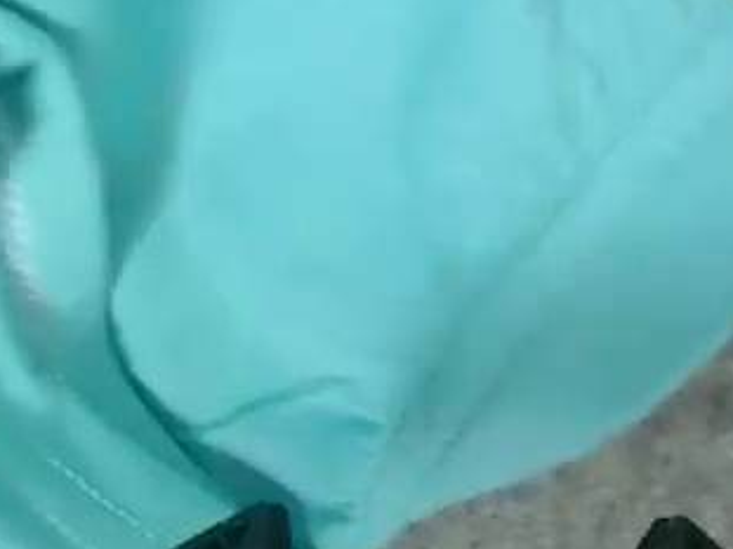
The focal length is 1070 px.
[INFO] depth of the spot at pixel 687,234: 16.5 cm
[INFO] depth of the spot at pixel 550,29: 15.5 cm
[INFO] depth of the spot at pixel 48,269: 16.6 cm
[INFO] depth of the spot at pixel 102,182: 16.2 cm
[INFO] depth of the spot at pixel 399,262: 16.7 cm
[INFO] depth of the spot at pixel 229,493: 17.8 cm
